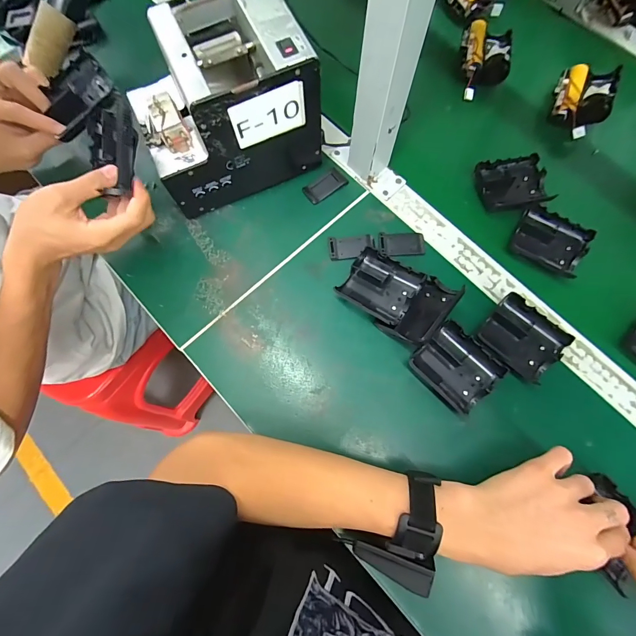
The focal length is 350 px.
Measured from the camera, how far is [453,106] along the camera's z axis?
0.484 metres

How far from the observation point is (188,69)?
0.309 meters

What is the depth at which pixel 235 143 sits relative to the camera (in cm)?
35.4

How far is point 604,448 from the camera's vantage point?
0.359 metres

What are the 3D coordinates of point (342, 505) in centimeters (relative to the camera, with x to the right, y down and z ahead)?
(2.0, 15.2, 28.6)

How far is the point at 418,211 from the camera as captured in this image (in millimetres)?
438

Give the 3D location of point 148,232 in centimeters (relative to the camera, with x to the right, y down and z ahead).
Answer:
(-20.6, -10.4, 42.8)

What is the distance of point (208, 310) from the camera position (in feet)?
1.323

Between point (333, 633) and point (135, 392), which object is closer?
point (333, 633)

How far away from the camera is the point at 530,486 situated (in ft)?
0.950

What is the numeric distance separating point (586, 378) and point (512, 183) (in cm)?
24.6

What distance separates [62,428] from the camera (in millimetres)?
1050

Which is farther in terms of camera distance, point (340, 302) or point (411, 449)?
point (340, 302)

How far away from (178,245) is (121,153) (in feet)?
0.403

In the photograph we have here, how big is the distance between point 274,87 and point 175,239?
205 millimetres

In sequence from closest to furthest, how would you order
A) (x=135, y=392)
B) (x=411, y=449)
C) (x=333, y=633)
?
(x=333, y=633), (x=411, y=449), (x=135, y=392)

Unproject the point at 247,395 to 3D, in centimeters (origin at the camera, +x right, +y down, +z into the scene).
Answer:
(-7.6, 8.4, 38.0)

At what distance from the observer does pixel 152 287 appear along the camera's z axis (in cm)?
41.2

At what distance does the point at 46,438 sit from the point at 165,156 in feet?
3.436

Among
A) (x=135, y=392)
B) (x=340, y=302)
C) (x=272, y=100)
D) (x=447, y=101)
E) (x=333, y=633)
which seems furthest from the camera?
(x=135, y=392)

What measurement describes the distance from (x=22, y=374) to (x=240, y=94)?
13.85 inches

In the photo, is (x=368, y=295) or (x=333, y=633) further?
(x=368, y=295)

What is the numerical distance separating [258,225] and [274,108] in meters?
0.133
